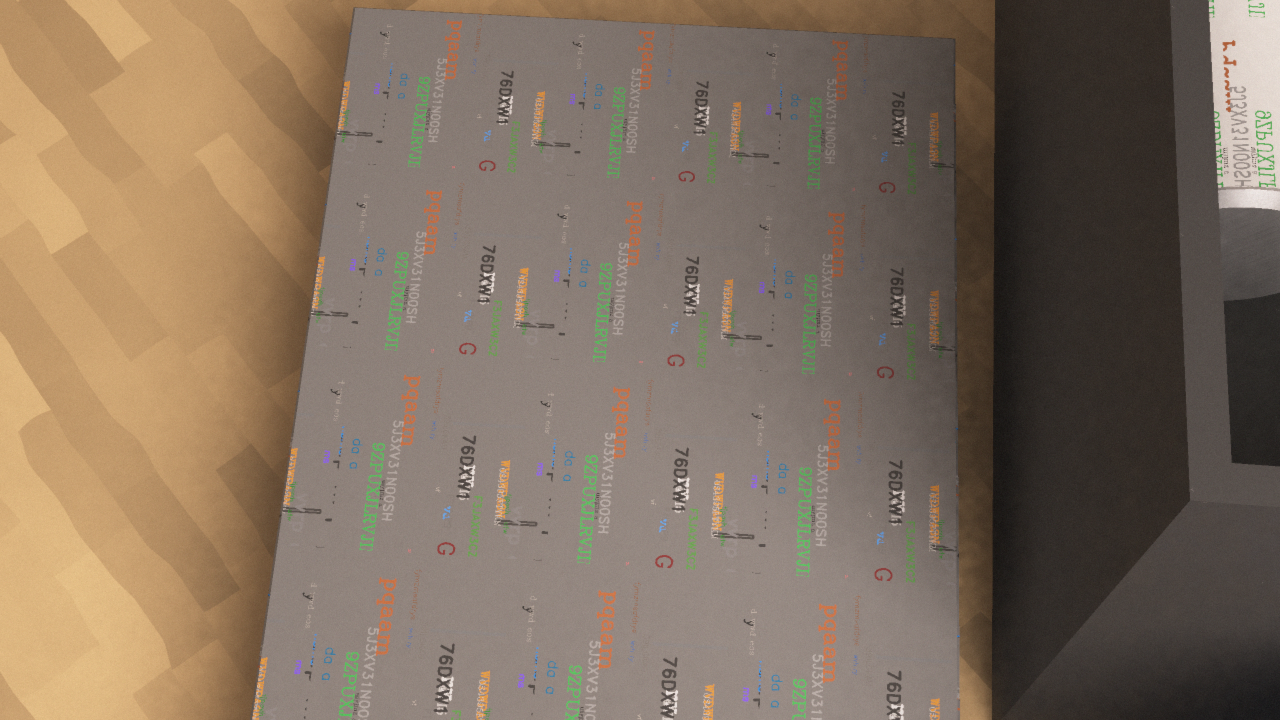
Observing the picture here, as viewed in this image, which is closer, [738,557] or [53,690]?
[738,557]

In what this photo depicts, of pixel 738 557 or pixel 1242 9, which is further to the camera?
pixel 1242 9

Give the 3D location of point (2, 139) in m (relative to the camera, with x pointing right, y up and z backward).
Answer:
(-0.223, 0.077, -0.642)

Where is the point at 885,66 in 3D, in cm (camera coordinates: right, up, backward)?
(7.9, 9.4, -58.8)

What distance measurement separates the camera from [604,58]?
58.9 centimetres

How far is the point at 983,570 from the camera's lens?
0.581 metres

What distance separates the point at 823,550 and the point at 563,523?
0.075 meters

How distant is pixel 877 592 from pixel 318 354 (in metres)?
0.179

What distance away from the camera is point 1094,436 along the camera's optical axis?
448 mm

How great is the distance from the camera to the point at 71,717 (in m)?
0.563

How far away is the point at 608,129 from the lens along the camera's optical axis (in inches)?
22.80

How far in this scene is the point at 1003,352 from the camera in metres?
0.590

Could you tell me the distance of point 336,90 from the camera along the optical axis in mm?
650

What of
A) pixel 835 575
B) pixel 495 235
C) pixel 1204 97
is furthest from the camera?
pixel 495 235

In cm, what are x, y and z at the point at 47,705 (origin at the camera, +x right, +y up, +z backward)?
(-18.2, -10.6, -56.4)

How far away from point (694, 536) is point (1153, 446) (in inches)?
6.64

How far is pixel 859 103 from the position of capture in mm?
583

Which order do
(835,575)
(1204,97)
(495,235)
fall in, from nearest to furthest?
(1204,97), (835,575), (495,235)

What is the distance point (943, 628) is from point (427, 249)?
192 mm

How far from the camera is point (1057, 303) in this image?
1.663 ft

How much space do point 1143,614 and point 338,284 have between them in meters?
0.259

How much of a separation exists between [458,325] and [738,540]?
10.7 cm
